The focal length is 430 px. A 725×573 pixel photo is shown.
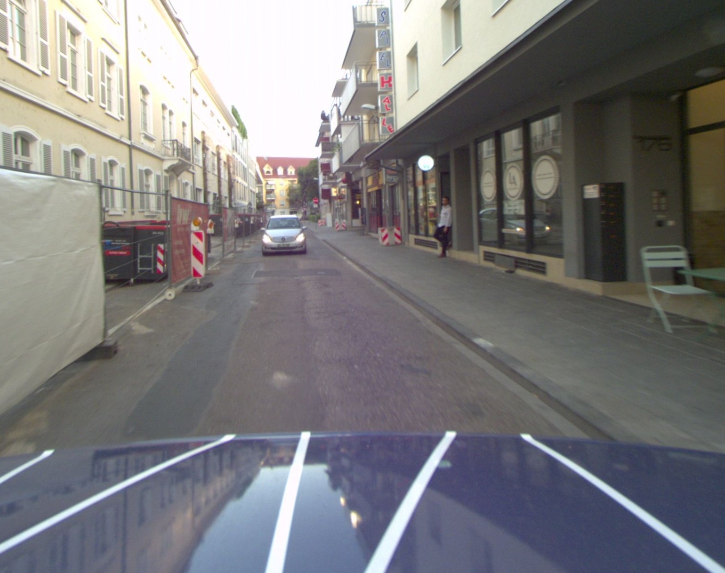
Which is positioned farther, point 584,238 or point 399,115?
point 399,115

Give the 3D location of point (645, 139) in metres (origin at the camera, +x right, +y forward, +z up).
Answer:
(4.15, 6.74, 2.22)

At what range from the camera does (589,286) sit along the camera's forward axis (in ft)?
24.5

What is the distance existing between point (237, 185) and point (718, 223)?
175 ft

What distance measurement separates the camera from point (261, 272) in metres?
12.4

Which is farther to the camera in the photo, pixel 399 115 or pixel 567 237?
pixel 399 115

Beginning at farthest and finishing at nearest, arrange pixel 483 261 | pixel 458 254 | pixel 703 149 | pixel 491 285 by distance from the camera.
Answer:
1. pixel 458 254
2. pixel 483 261
3. pixel 491 285
4. pixel 703 149

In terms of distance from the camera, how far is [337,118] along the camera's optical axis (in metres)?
26.4

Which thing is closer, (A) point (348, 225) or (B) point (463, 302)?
(B) point (463, 302)

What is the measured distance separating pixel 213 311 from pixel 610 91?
23.4 feet

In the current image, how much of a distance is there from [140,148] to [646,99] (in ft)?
60.3

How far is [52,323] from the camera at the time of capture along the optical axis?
11.3ft

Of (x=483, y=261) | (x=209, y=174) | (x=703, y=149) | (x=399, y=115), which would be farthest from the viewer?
(x=209, y=174)

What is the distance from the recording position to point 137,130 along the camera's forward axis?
1757 cm

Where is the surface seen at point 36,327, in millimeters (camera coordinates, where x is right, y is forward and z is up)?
(-2566, 3144, -338)

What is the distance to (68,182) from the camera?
11851 millimetres

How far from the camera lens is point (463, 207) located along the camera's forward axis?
1237 centimetres

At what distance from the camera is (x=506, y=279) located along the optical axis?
9.71m

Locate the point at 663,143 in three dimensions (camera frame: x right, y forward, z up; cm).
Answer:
(445, 684, 219)

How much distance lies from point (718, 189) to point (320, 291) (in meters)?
6.89

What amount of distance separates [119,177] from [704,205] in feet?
57.9

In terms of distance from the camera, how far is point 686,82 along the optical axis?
18.6ft

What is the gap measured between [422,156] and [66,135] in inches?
461
